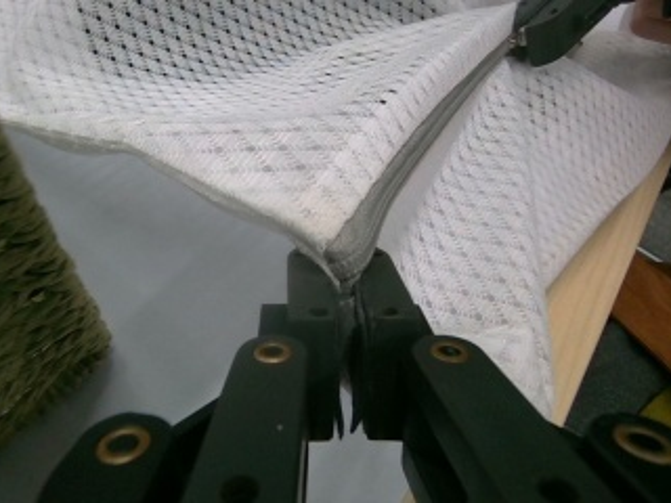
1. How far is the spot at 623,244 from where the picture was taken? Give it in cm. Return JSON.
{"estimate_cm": 25.7}
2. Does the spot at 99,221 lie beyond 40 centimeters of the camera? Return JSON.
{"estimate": false}
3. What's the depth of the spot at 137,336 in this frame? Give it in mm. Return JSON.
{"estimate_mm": 145}
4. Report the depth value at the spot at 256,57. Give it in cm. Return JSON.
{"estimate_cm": 21.5}
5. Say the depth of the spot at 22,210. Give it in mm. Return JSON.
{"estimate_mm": 72}
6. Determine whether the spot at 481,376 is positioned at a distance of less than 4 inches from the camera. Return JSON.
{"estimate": true}
